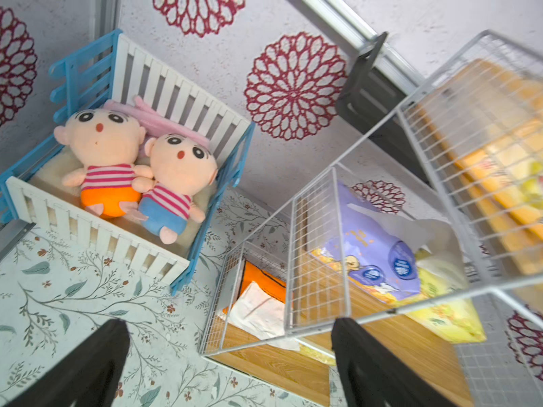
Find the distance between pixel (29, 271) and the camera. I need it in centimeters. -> 29
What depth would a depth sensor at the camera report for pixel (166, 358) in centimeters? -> 35
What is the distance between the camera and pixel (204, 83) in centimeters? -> 48
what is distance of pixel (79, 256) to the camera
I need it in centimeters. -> 34
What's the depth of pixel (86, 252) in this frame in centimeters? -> 35
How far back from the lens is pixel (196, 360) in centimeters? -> 38
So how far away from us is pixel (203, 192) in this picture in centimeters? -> 43
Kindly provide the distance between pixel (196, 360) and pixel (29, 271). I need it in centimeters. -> 29
